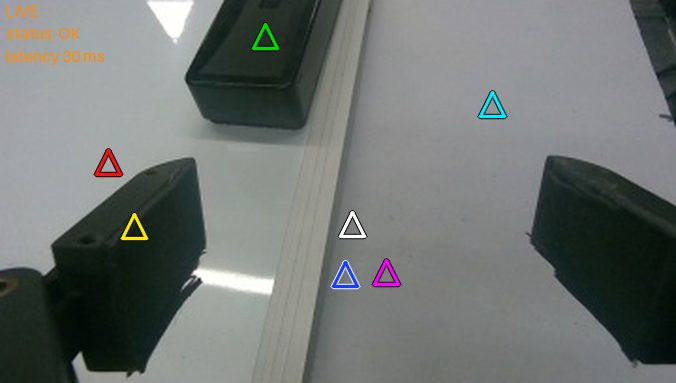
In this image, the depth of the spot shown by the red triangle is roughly 197 millimeters.
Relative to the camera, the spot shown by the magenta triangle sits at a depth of 165 millimeters.
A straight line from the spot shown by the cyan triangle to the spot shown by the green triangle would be 115 millimeters long.
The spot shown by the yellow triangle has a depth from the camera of 71 millimeters.
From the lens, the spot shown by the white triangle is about 178 millimeters away.
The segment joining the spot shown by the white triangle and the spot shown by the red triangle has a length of 123 millimeters.
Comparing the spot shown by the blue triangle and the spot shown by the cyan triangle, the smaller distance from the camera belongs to the spot shown by the blue triangle.
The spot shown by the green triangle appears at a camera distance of 183 millimeters.
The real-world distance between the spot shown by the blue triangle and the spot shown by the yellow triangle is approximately 107 millimeters.
